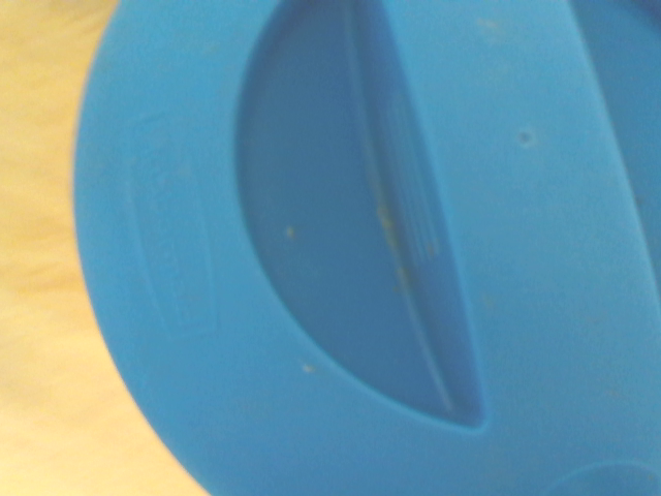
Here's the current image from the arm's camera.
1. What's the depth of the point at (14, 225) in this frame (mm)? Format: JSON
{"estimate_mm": 374}
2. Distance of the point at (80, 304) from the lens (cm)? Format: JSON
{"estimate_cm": 37.2}
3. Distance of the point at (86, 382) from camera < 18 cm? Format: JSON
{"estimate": false}
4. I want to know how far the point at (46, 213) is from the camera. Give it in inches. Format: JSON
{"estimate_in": 14.8}
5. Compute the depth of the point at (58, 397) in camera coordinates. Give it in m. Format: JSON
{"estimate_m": 0.363}
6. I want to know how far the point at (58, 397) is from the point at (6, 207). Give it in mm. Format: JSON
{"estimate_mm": 116}
